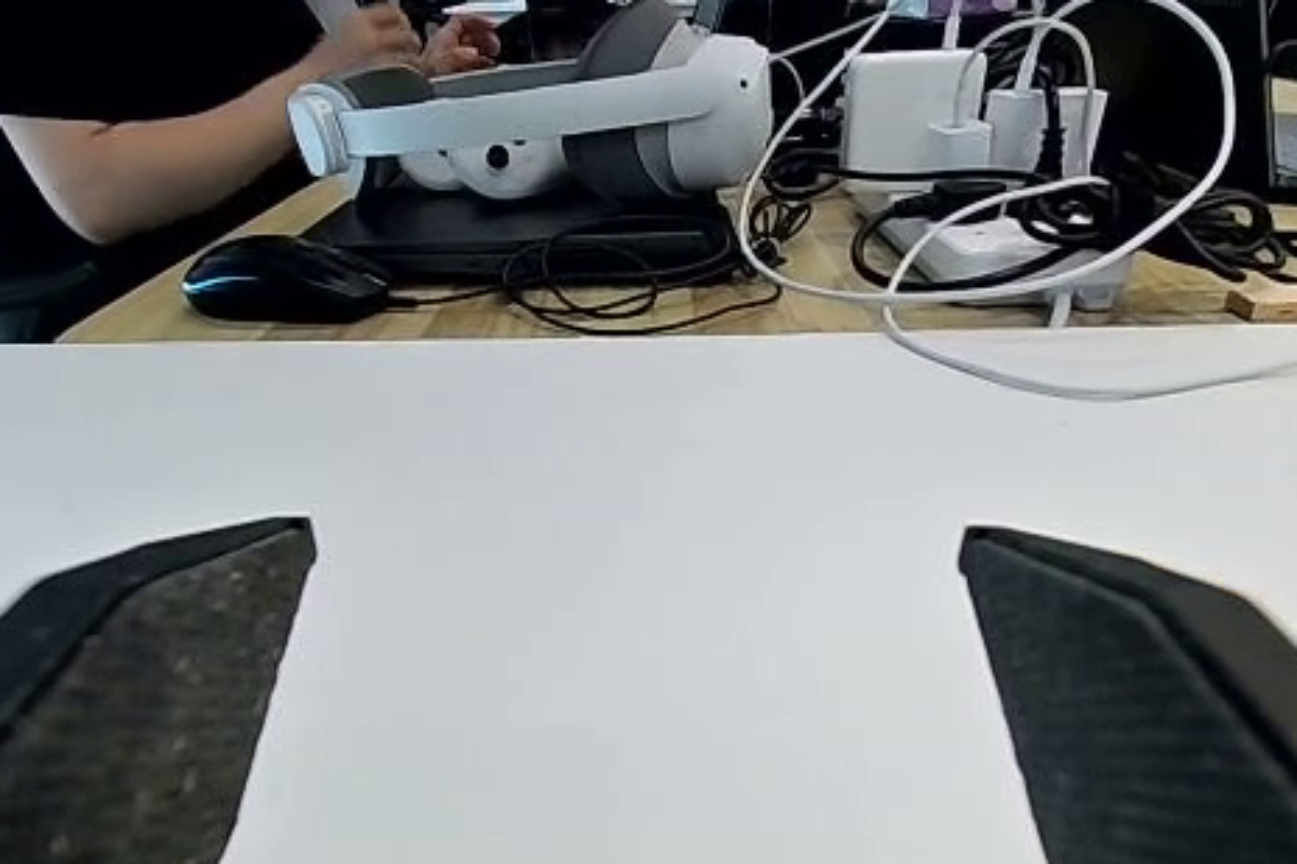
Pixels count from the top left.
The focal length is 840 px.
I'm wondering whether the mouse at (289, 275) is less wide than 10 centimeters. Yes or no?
Yes
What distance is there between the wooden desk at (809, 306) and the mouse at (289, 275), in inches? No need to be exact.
11 inches
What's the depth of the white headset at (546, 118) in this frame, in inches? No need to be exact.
20 inches
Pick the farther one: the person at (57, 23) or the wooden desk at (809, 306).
The person
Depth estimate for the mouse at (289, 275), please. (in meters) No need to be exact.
0.47 meters
